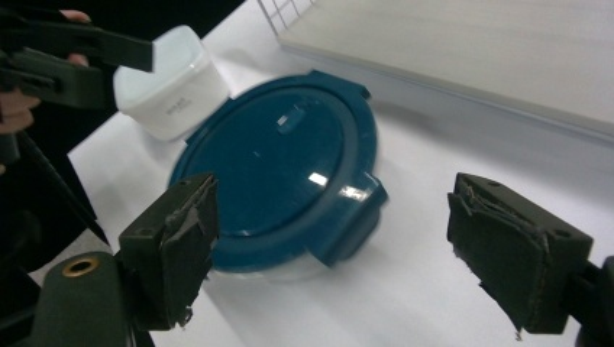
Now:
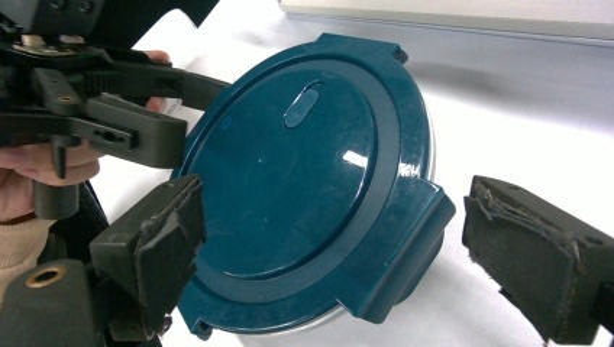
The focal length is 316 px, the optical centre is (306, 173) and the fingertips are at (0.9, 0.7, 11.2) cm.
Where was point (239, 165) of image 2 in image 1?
[239, 157]
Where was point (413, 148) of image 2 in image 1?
[366, 156]
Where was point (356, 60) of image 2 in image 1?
[336, 93]
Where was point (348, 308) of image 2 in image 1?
[310, 251]
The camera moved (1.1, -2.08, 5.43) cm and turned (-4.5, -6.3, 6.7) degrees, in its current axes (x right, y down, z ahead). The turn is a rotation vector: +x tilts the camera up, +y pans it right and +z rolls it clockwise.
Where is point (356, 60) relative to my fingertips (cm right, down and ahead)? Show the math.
Same point in image 1: (336, 93)
Lens distortion: small
Corrected for the turn = (336, 93) rotated by (4.5, 6.3, -6.7) degrees = (361, 59)
Shift in x = 361 - 356 = 5 px, too small to triangulate
Estimated depth ≈ 14.4 cm
Right of the camera = (x - centre x) × depth / focal length = (356 - 306) × 14.4 / 316 = 2.3 cm
Down from the camera = (y - centre y) × depth / focal length = (60 - 173) × 14.4 / 316 = -5.1 cm
Offset = (right, down, depth) - fingertips = (2.3, -5.1, 14.4) - (0.9, 0.7, 11.2) = (1.4, -5.8, 3.2) cm
Between the fingers? no
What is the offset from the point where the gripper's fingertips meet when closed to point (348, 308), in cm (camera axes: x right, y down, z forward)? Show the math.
Same point in image 1: (310, 251)
Lens distortion: small
Corrected for the turn = (310, 251) rotated by (4.5, 6.3, -6.7) degrees = (352, 223)
Shift in y = 223 - 308 = -85 px
Pixels from centre = 223 - 173 = 50 px
Depth = (focal length × move down - pixels from centre × move ahead) / shift = (316 × (-2.08) - 50 × 5.43) / (-85) = (-657.28 - 271.5) / (-85) = -928.78 / (-85) = 10.9 cm
Right of the camera = (x - centre x) × depth / focal length = (348 - 306) × 10.9 / 316 = 1.4 cm
Down from the camera = (y - centre y) × depth / focal length = (308 - 173) × 10.9 / 316 = 4.7 cm
Offset = (right, down, depth) - fingertips = (1.4, 4.7, 10.9) - (0.9, 0.7, 11.2) = (0.5, 4.0, -0.3) cm
Between the fingers? no
